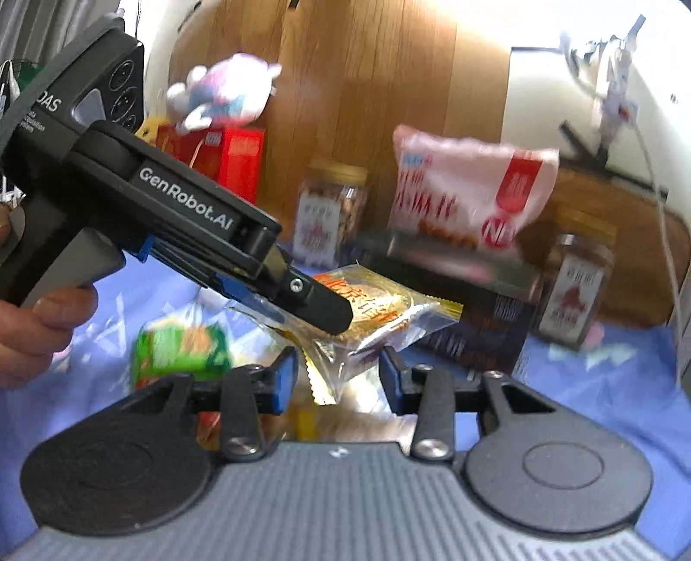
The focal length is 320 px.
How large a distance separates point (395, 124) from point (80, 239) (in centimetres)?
46.0

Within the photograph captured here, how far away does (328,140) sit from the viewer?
0.514 m

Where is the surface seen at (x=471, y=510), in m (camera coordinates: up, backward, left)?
(-0.036, -0.037, -0.021)

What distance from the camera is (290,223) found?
23.20 inches

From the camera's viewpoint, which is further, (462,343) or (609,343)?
(609,343)

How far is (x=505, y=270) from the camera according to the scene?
309 millimetres

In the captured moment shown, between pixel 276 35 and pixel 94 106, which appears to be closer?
pixel 94 106

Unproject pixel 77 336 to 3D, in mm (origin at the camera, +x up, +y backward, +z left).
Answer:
(-53, -216, 234)

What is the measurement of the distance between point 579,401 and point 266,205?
0.585 m

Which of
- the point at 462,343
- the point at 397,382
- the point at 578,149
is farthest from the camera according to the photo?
the point at 578,149

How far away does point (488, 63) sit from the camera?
36.3 cm

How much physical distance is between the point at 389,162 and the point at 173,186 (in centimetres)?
43.9

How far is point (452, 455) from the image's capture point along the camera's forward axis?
52 millimetres

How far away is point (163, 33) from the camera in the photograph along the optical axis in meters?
0.602

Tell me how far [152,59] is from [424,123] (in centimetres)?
78.7

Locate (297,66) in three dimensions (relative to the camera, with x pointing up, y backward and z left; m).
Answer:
(0.388, -0.495, 0.074)

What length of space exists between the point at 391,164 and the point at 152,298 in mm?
389

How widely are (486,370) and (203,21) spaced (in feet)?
2.886

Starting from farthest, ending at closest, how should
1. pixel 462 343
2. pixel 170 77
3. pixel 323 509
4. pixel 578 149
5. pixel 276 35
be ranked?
pixel 170 77 > pixel 276 35 > pixel 578 149 > pixel 462 343 > pixel 323 509

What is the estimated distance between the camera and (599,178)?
0.334 m

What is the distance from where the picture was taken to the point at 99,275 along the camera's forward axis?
120 millimetres

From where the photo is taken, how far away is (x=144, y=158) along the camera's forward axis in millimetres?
88

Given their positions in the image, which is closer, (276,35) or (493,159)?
(493,159)
